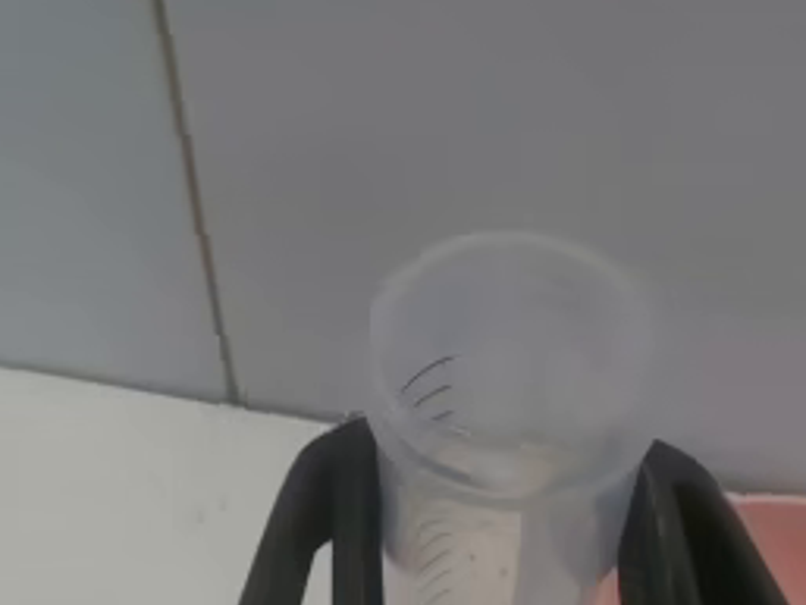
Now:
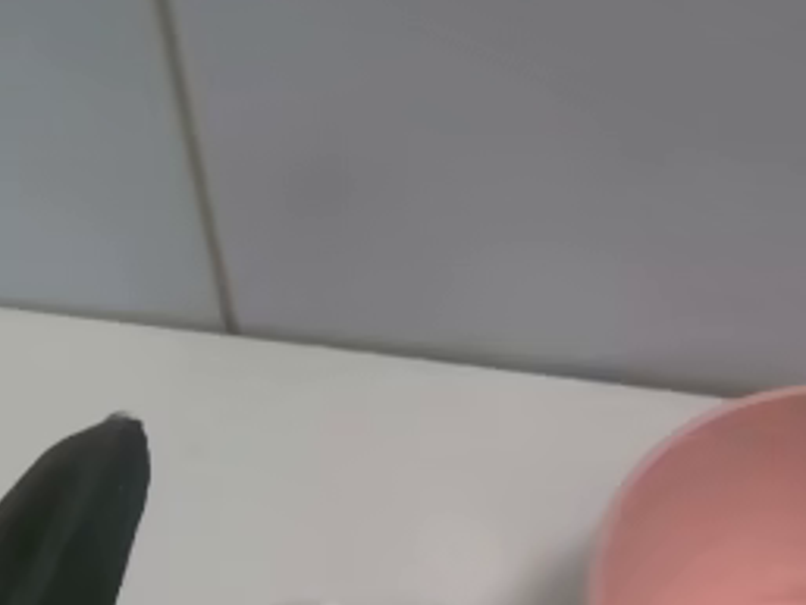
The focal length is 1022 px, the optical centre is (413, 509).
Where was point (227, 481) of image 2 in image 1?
[225, 549]
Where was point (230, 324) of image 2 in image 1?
[236, 397]
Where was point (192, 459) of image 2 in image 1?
[194, 527]
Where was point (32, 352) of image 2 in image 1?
[52, 419]
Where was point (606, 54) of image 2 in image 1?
[574, 195]
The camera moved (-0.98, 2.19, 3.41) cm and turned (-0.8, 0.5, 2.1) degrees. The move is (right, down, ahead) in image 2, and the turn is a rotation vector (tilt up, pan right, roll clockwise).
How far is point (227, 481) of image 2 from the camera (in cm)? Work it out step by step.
Match in image 1: (225, 549)
Lens distortion: small
With the camera's turn undone = (225, 549) rotated by (0.8, -0.5, -2.1) degrees = (217, 542)
Disparity in y = 542 - 481 = 61 px
Pixels from centre = 542 - 509 = 33 px
Depth = (focal length × move down - pixels from centre × move ahead) / disparity = (1022 × 2.19 - 33 × 3.41) / 61 = (2238.18 - 112.53) / 61 = 2125.65 / 61 = 34.8 cm
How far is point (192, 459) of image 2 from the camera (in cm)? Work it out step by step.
Match in image 1: (194, 527)
Lens distortion: small
With the camera's turn undone = (194, 527) rotated by (0.8, -0.5, -2.1) degrees = (185, 521)
Disparity in y = 521 - 459 = 62 px
Pixels from centre = 521 - 509 = 12 px
Depth = (focal length × move down - pixels from centre × move ahead) / disparity = (1022 × 2.19 - 12 × 3.41) / 62 = (2238.18 - 40.92) / 62 = 2197.26 / 62 = 35.4 cm
